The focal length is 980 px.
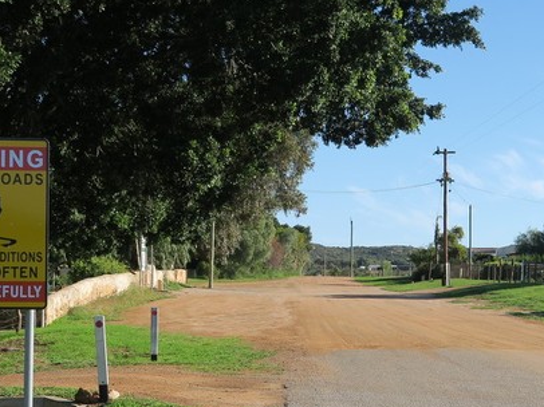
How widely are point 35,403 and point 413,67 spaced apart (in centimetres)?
1171

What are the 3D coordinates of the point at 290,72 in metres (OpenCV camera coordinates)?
(0.32, -2.17, 16.50)

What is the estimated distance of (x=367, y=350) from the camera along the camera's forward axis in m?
21.1

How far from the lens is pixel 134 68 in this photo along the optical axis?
59.7ft

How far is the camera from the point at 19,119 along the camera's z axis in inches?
699

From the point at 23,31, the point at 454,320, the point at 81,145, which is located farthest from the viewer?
the point at 454,320

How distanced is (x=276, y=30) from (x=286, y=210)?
44646 mm

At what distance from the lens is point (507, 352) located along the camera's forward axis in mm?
20639

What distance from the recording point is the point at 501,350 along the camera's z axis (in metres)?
21.3

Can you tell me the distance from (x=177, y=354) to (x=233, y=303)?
2154cm

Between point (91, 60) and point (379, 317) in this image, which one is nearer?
point (91, 60)

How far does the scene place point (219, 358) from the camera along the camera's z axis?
19346 millimetres

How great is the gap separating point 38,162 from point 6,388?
735 centimetres

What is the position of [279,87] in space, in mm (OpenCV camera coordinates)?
(142, -1990, 17049)

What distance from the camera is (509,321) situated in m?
31.5

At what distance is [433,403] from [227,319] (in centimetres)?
1870

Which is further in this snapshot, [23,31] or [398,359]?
[398,359]

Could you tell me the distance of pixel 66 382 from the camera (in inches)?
613

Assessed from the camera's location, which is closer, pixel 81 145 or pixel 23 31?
pixel 23 31

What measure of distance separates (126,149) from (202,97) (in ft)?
6.09

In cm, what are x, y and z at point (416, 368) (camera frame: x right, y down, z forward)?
(259, 297, 1727)

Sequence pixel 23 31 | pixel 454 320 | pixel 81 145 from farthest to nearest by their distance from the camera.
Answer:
1. pixel 454 320
2. pixel 81 145
3. pixel 23 31

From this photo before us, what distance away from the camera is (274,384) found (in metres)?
15.2
